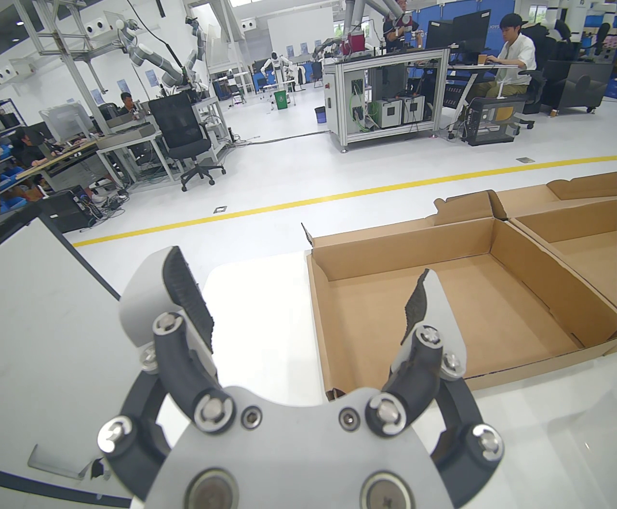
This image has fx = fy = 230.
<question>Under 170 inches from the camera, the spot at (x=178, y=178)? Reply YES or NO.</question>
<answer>YES.</answer>
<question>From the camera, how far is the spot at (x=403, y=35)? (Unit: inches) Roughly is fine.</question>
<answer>105 inches.</answer>
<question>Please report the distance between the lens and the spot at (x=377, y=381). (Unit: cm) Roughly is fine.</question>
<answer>27 centimetres.</answer>
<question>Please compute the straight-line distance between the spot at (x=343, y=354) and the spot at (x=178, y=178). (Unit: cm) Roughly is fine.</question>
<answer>375 centimetres.</answer>
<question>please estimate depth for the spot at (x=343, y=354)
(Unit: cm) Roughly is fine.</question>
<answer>28 centimetres.</answer>
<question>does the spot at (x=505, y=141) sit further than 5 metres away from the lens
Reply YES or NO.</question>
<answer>NO.</answer>
